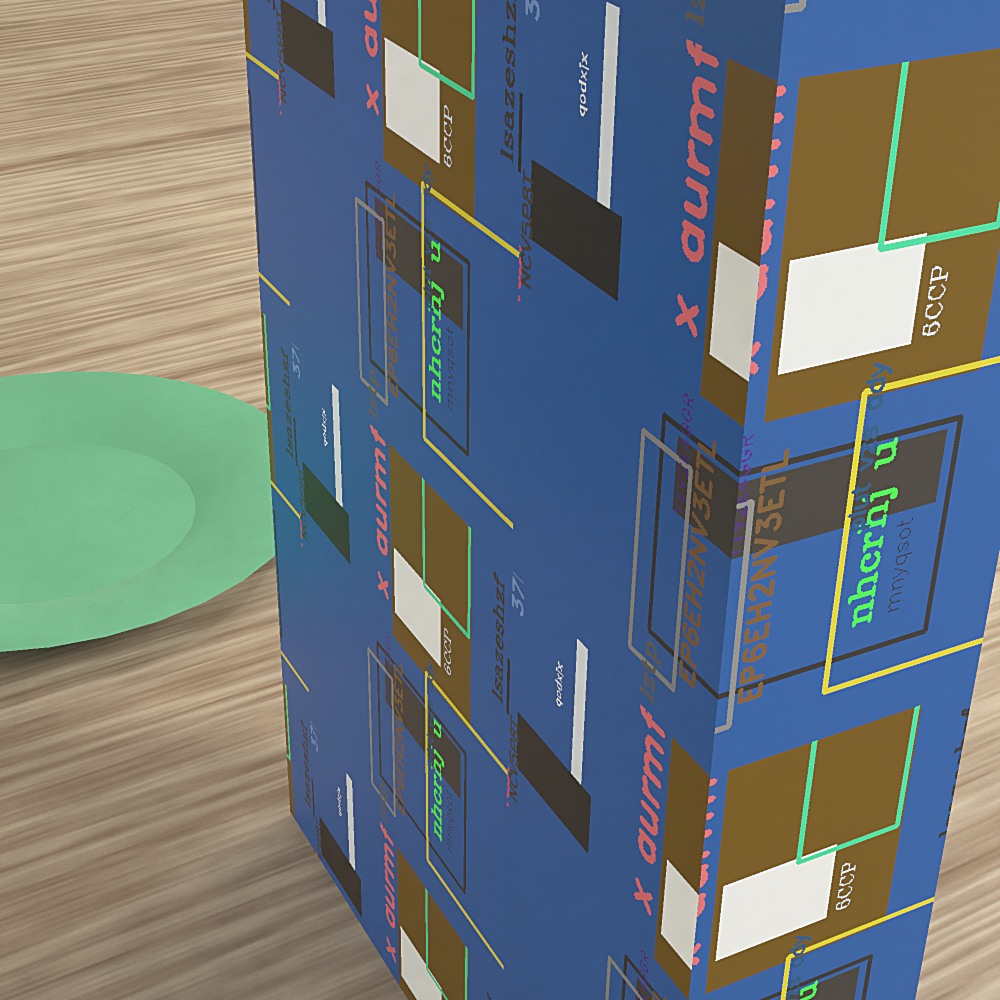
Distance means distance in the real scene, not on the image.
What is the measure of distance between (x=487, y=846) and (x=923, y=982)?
0.146 m

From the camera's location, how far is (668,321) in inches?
9.82

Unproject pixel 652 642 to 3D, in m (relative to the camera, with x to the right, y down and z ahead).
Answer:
(0.024, 0.022, 0.276)

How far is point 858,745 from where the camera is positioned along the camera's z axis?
282 mm

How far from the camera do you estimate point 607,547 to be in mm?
282

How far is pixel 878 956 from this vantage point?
0.313 meters

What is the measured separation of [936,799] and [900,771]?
13 mm

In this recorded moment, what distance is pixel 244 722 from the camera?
20.88 inches

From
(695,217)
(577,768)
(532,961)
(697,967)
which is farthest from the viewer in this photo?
(532,961)

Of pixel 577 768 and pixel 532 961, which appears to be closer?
pixel 577 768

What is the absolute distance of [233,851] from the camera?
0.480m

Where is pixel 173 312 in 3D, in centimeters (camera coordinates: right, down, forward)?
(-14.7, -8.5, 78.9)

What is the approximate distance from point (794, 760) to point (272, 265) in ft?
0.608

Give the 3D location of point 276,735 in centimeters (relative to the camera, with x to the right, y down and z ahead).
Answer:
(-6.7, 7.1, 52.5)

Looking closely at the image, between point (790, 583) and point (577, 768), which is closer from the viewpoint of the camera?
point (790, 583)

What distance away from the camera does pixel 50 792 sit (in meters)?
0.501

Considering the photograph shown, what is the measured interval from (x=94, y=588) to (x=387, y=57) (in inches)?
12.29

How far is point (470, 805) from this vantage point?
364mm

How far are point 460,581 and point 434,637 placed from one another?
0.024 m

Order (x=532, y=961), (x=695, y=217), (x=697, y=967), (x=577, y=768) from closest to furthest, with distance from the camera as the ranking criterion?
(x=695, y=217), (x=697, y=967), (x=577, y=768), (x=532, y=961)

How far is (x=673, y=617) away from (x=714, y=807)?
0.031 m

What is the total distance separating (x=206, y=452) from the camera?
25.89 inches
